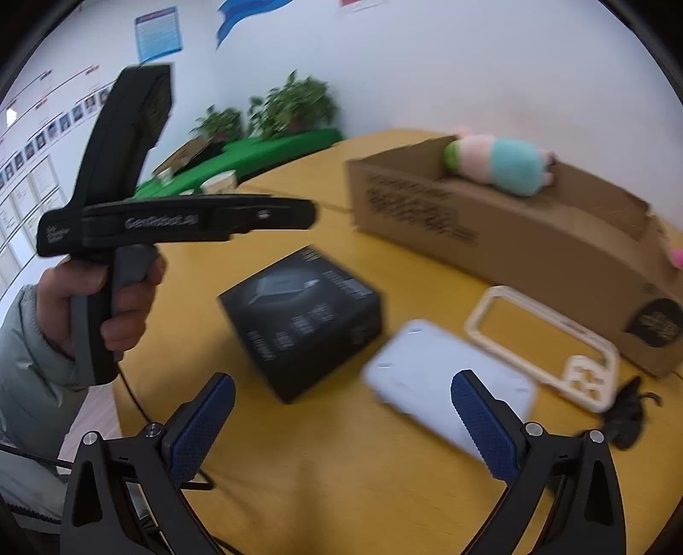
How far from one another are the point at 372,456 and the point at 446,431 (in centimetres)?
4.9

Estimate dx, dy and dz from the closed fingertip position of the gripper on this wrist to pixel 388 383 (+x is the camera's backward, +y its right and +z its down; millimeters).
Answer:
(-22, 27, 16)

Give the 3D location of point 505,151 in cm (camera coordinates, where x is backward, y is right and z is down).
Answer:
(-31.0, 26.0, -23.0)

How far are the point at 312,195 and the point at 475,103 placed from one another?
30.99 inches

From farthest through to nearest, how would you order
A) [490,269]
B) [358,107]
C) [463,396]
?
[358,107] > [490,269] > [463,396]

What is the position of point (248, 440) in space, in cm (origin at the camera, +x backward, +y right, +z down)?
(-15.5, -6.5, 10.1)

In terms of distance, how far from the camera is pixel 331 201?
41.5 cm

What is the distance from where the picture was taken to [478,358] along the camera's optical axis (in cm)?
15.1

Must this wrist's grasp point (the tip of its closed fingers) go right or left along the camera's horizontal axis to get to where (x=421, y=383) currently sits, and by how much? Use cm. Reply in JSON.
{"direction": "right", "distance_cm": 4.7}

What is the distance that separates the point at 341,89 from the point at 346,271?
1287 millimetres

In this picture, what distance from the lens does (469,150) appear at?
1.165 ft

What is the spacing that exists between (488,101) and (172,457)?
1.104 m

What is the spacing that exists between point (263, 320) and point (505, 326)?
7.66 inches

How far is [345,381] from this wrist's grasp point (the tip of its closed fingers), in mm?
59

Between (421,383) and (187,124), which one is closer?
(421,383)

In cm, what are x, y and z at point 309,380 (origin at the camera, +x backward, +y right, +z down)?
(-17.4, -2.2, 5.8)

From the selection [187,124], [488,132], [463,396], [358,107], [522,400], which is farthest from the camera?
[187,124]

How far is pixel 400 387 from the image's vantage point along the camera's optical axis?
14.8 centimetres

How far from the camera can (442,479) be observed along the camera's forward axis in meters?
0.120

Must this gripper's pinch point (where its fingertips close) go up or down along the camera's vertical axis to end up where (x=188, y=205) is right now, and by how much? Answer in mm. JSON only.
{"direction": "up", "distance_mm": 77}

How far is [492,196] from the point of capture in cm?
35.5

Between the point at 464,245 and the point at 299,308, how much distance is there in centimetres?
16.0

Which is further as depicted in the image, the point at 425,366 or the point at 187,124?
the point at 187,124

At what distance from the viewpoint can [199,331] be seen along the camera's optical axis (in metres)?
0.240

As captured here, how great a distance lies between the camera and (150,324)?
26.0 cm

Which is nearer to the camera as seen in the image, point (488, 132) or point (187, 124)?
point (488, 132)

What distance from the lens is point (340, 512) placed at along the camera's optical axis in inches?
4.52
